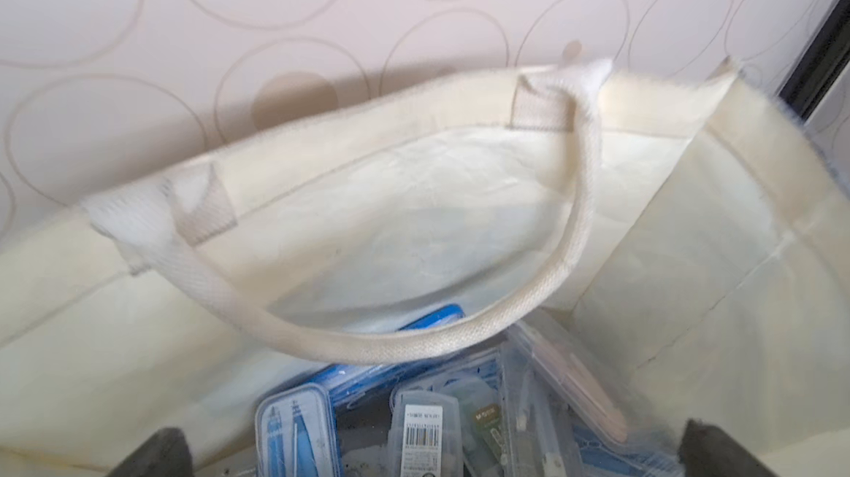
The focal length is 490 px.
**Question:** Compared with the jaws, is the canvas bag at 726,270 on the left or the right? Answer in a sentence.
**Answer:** The lateral correction needed for the canvas bag at 726,270 is to the right.

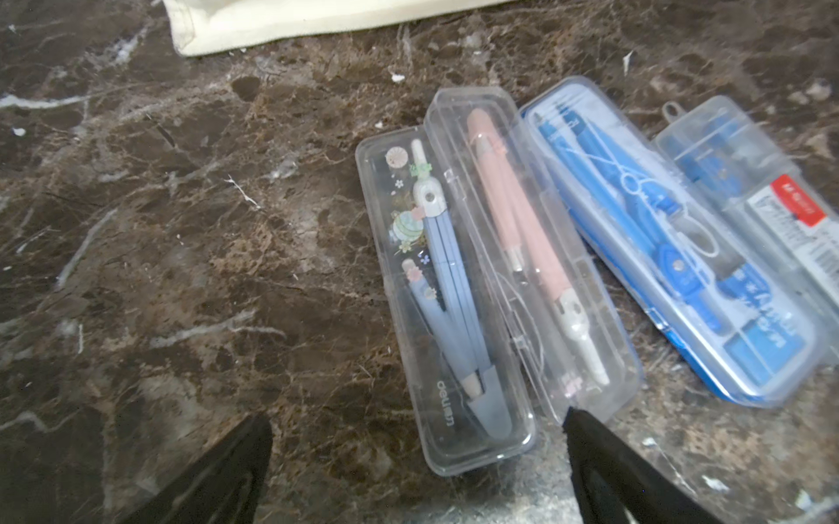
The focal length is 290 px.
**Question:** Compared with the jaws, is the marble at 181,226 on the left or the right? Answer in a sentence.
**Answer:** The lateral correction needed for the marble at 181,226 is to the left.

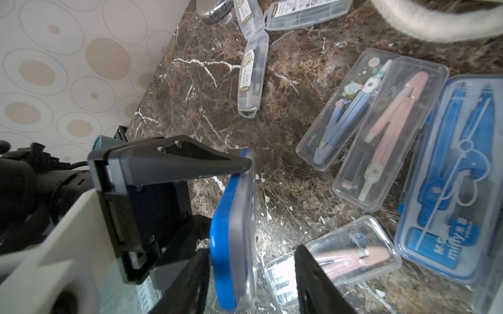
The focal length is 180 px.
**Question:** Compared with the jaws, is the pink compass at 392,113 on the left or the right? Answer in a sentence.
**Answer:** The lateral correction needed for the pink compass at 392,113 is to the right.

